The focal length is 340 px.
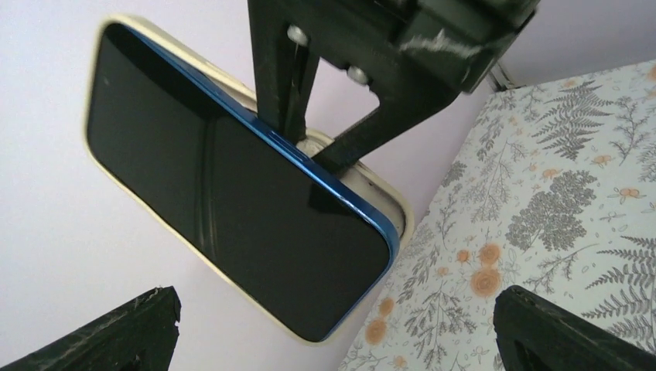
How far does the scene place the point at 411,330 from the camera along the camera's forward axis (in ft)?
1.519

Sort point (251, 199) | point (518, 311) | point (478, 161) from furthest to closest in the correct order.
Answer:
point (478, 161)
point (251, 199)
point (518, 311)

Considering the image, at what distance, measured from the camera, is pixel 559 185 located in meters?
0.438

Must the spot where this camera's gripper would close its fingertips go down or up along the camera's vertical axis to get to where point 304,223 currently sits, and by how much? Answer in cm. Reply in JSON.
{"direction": "up", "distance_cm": 2.1}

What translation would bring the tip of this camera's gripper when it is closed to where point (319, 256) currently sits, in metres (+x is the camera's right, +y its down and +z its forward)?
(-0.005, -0.009, 0.023)

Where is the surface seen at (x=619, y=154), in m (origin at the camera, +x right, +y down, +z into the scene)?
(0.355, -0.037, 0.406)

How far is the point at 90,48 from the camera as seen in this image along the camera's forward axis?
0.359m

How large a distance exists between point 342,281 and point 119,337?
0.227ft

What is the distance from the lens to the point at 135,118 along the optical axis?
5.41 inches

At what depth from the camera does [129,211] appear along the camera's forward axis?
381mm

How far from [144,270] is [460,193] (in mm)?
475

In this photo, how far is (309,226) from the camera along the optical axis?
0.382 feet

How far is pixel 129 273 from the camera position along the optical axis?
0.383m

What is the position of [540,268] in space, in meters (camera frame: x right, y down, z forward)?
(0.248, 0.099, 0.390)

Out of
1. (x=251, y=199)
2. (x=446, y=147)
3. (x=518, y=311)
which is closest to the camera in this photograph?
(x=518, y=311)

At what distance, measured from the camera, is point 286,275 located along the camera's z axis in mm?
129

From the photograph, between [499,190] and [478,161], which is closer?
[499,190]

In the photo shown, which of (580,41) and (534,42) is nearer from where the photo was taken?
(580,41)

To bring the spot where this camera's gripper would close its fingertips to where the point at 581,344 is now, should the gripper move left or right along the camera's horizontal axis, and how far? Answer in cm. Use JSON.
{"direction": "right", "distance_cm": 4.5}

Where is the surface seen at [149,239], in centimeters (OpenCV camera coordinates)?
(-21.1, 6.5, 39.1)

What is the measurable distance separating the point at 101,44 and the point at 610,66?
2.244 ft

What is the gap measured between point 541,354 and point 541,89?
0.624 meters

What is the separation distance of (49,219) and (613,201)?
0.618 m

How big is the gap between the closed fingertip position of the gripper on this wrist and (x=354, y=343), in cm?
47.8

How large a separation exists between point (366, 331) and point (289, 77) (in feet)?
1.619

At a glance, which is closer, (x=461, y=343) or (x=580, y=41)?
(x=461, y=343)

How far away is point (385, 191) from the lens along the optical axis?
0.123 meters
